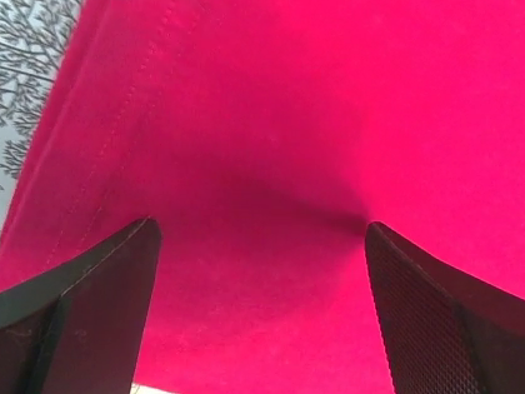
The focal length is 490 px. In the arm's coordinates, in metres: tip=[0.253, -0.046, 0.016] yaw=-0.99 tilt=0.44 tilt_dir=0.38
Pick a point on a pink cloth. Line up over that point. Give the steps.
Pink cloth: at (314, 55)
Going straight down, the gripper lands at: (256, 226)
Gap right in the image ≈ 0.014 m
Gap up in the image ≈ 0.053 m
Image right, in the arm's axes = (cos(yaw), sin(yaw)) = (cos(-0.99), sin(-0.99)) = (0.549, -0.836)
Image up, in the arm's axes = (-sin(yaw), cos(yaw)) = (0.836, 0.549)
Move = gap right × image right + gap up × image up = 0.014 × (0.549, -0.836) + 0.053 × (0.836, 0.549) = (0.052, 0.017) m
New position = tip + move = (0.253, -0.046) + (0.052, 0.017) = (0.305, -0.029) m
Distance to move = √(0.052² + 0.017²) = 0.055 m
Lined up before the move (within 0.02 m)? 0.055 ≥ 0.02, so no
